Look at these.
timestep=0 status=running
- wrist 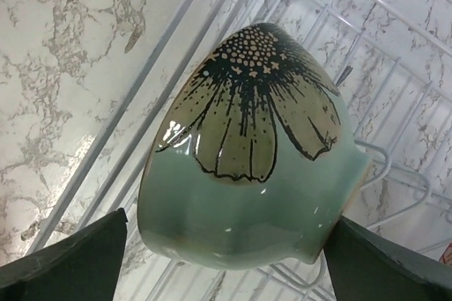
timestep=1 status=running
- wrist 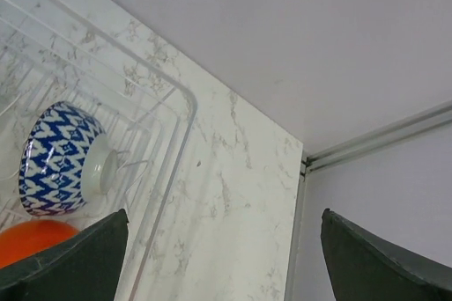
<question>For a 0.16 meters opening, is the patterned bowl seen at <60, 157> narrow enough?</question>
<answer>Yes</answer>
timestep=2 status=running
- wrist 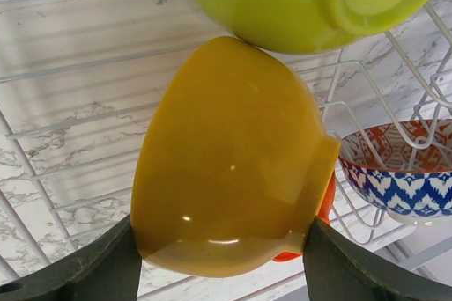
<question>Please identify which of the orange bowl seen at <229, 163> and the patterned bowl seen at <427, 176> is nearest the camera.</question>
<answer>the orange bowl</answer>
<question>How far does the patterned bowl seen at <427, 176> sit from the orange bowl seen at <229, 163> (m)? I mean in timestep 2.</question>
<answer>It's about 0.140 meters.</answer>
